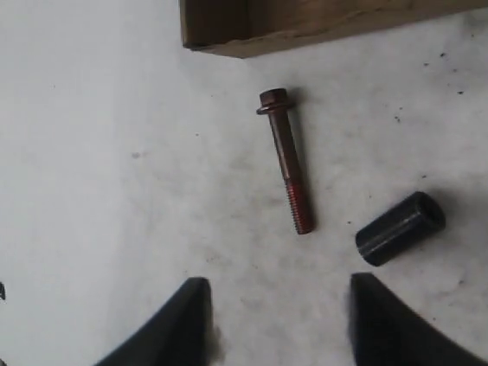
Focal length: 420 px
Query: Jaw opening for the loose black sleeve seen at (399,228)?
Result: About 1.7 cm
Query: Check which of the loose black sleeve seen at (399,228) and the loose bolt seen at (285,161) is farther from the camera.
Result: The loose bolt
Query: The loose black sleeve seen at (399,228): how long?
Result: About 3.7 cm
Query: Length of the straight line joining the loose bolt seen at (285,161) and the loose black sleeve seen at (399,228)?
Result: About 6.9 cm
